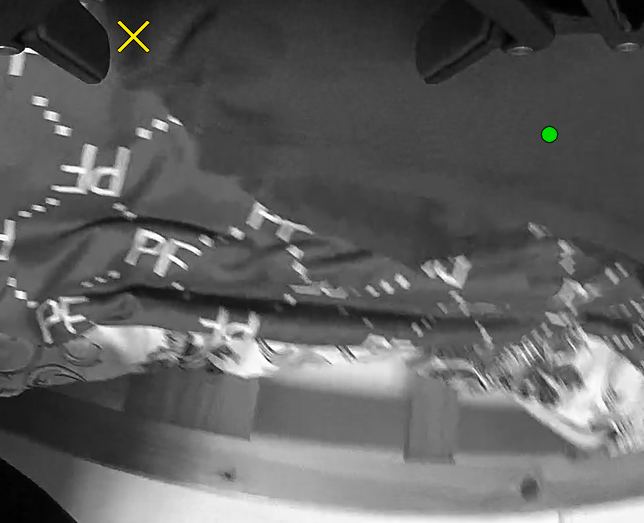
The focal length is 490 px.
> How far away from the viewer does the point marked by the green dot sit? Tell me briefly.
Around 8.3 inches.
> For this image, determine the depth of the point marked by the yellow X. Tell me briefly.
Depth: 6.1 inches.
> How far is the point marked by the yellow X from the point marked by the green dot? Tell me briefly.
Estimated: 7.4 inches.
